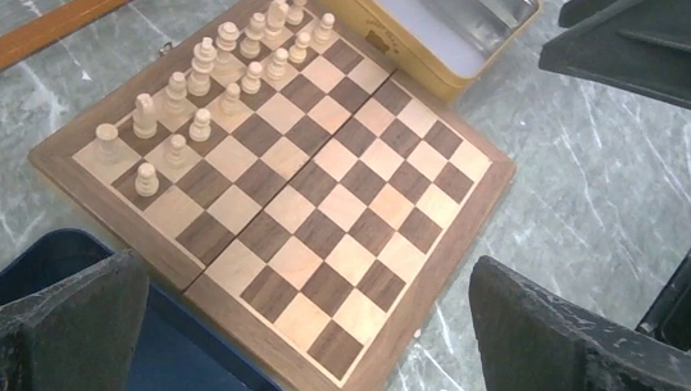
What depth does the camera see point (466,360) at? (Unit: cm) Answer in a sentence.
The range from the camera to point (466,360) is 44.2 centimetres.
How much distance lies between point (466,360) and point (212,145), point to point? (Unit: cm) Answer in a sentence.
Between point (466,360) and point (212,145), the distance is 26.1 centimetres.
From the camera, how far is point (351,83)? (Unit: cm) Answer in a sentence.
Seen from the camera, point (351,83) lies at a depth of 49.3 centimetres.
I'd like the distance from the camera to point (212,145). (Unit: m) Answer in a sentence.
Looking through the camera, point (212,145) is about 0.418 metres away.
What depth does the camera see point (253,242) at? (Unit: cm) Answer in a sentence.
The camera is separated from point (253,242) by 39.5 centimetres.
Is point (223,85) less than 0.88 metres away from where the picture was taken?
yes
